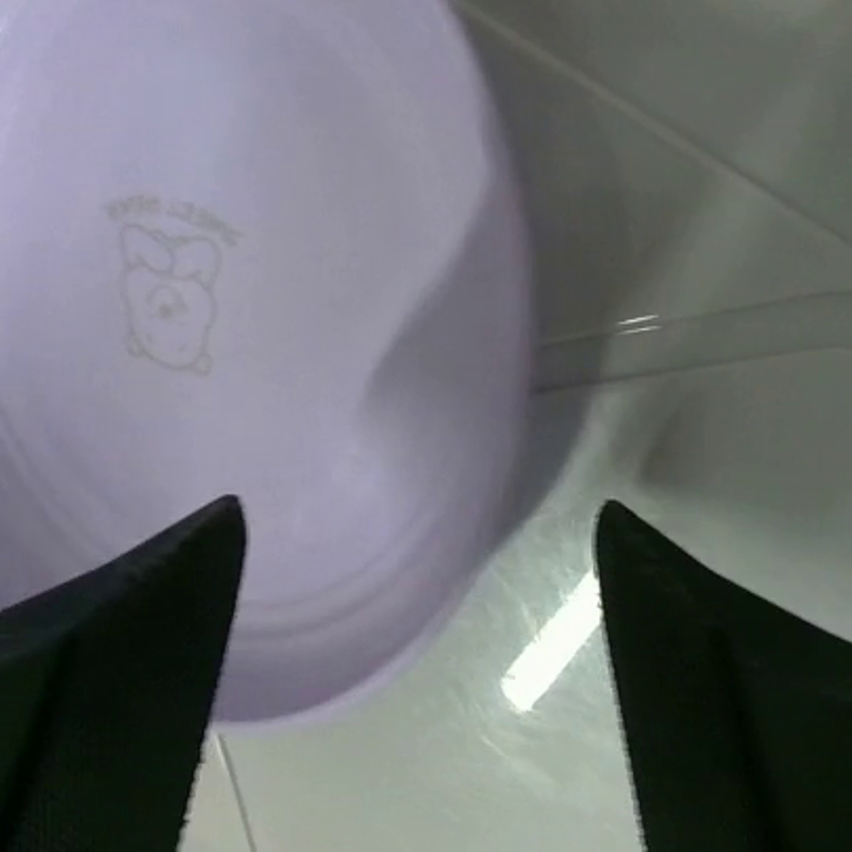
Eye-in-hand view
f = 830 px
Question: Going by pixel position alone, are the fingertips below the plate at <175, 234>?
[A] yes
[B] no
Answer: A

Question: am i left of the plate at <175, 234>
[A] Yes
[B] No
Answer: B

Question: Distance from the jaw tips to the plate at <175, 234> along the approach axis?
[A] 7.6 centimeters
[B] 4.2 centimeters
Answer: A

